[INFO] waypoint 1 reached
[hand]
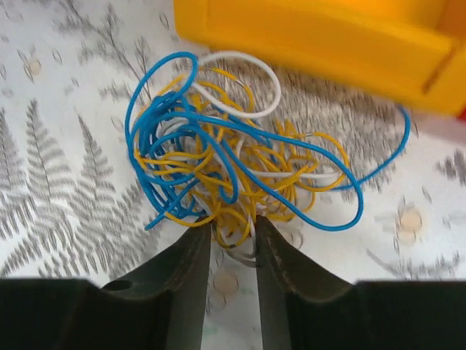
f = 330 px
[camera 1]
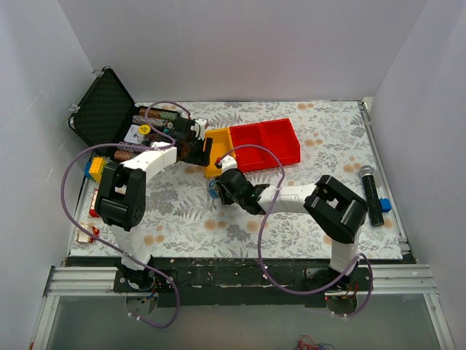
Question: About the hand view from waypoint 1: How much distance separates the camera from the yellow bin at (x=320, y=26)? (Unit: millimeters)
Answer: 124

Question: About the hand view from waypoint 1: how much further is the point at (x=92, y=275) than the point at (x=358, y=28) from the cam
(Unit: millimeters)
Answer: 55

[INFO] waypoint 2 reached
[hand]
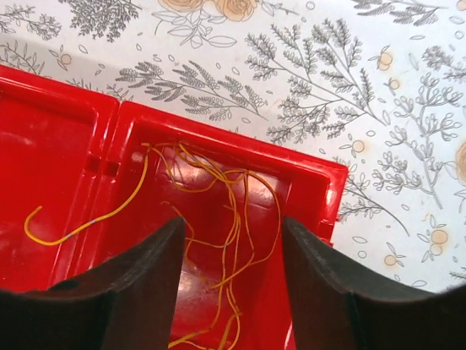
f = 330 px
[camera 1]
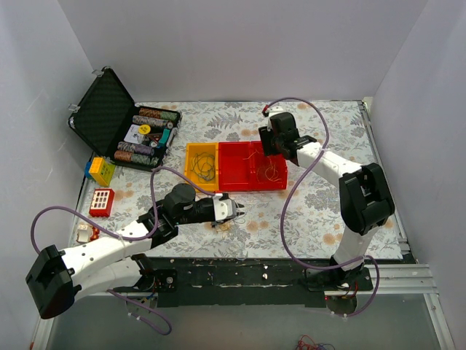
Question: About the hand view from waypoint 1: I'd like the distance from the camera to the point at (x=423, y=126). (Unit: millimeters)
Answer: 157

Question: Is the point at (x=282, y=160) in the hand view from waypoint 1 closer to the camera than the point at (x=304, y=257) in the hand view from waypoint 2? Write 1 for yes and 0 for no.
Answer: 0

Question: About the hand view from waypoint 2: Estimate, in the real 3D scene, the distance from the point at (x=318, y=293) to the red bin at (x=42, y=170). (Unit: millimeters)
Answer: 224

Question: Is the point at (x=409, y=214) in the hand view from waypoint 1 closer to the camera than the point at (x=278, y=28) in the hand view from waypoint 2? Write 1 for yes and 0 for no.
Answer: 1

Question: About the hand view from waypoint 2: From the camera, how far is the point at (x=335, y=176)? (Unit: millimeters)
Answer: 168

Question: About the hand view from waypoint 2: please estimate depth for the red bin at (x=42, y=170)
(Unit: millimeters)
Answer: 237

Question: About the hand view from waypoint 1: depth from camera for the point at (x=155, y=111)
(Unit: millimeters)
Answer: 138

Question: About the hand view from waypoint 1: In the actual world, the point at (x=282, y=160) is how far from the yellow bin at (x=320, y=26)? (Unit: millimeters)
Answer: 59

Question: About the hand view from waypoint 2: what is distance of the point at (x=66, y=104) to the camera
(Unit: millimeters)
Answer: 166

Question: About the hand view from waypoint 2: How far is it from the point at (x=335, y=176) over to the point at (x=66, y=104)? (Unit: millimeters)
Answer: 140

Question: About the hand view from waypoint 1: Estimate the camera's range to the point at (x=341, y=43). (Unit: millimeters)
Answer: 125

